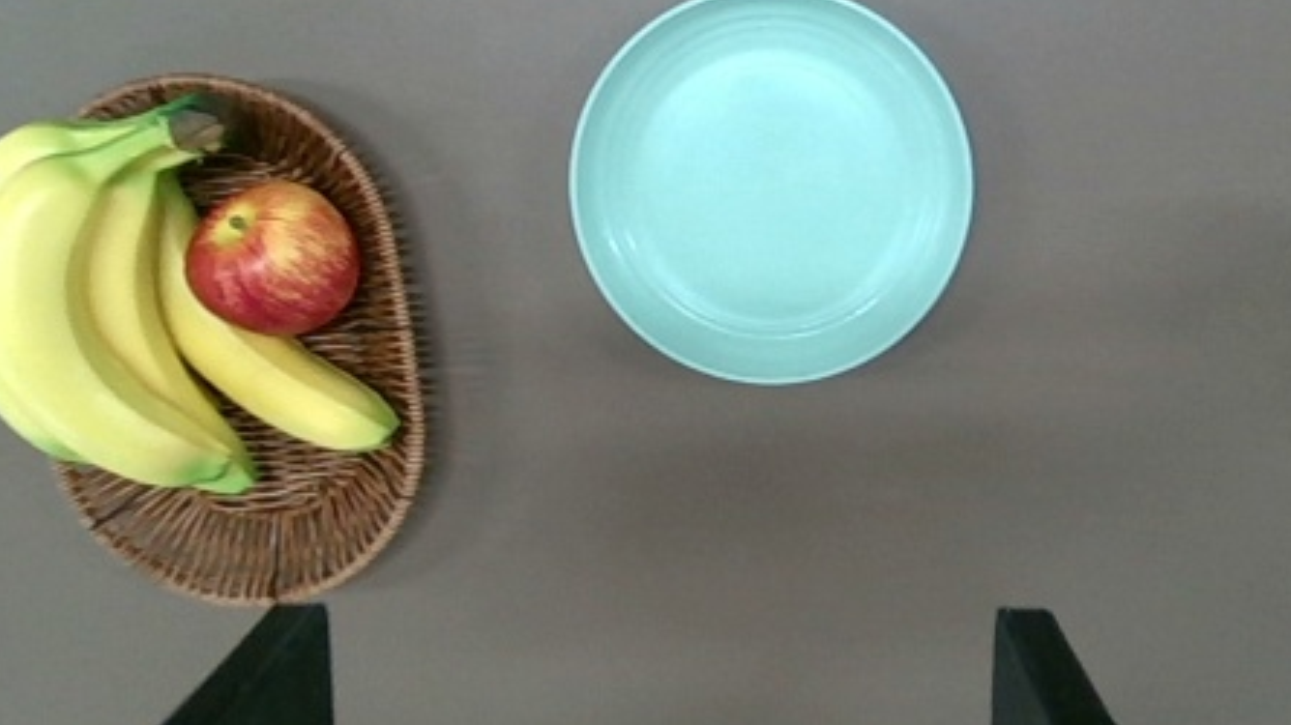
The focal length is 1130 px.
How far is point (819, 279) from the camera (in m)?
0.574
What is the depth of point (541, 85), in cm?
57.6
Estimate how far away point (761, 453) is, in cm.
59.6
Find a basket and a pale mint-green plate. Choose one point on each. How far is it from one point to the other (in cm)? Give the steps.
Basket: pixel (326, 511), depth ≈ 59.6 cm
Pale mint-green plate: pixel (770, 181), depth ≈ 57.0 cm
Offset across the image ≈ 29.3 cm
Depth offset = 59.6 - 57.0 = 2.6 cm
Total distance = sqrt(offset across the image^2 + depth offset^2) = sqrt(29.3^2 + 2.6^2) = 29.4 cm
